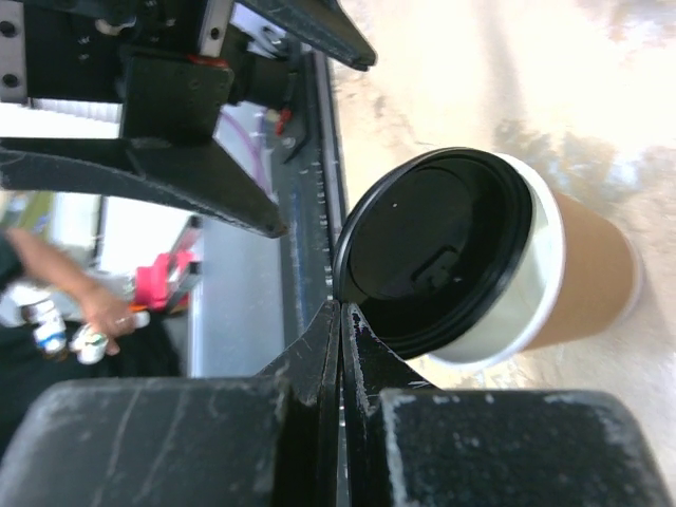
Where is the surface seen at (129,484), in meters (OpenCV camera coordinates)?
(-0.015, 0.016, 0.029)

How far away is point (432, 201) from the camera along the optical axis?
0.501ft

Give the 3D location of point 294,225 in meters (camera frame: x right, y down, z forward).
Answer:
(-0.064, -0.042, 0.511)

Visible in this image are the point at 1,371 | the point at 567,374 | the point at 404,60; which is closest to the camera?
the point at 567,374

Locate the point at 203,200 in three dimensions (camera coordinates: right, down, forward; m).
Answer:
(-0.065, -0.027, 0.187)

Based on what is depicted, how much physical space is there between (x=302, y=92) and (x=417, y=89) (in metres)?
0.222

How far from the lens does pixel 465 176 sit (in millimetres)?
152

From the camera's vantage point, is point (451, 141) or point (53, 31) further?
point (451, 141)

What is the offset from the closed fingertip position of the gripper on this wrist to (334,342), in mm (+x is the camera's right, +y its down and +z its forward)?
(-2, 3, -46)

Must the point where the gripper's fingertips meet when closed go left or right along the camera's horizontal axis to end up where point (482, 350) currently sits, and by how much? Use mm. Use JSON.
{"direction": "right", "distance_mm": 55}

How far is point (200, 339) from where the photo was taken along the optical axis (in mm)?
837

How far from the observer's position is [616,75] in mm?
212

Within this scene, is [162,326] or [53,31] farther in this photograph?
[162,326]

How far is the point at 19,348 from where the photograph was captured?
0.862 metres

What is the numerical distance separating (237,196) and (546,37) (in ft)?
0.685

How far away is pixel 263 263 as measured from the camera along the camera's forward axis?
58.7 centimetres

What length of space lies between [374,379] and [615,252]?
0.488 ft

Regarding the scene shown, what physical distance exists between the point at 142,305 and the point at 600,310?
1139 mm

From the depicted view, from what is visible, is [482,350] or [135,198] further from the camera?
[135,198]

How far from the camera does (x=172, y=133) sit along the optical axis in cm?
21.3

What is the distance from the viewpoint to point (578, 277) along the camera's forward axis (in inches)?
5.93

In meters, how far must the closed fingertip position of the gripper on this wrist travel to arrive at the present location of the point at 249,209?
0.076

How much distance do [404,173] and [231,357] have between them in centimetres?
58.4

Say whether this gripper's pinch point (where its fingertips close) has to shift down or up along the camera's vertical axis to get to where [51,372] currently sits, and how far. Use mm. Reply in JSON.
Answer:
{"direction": "down", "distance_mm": 219}

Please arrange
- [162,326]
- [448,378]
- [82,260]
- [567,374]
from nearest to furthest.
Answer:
1. [567,374]
2. [448,378]
3. [162,326]
4. [82,260]

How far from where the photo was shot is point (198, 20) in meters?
0.192

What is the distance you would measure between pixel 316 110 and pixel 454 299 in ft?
1.290
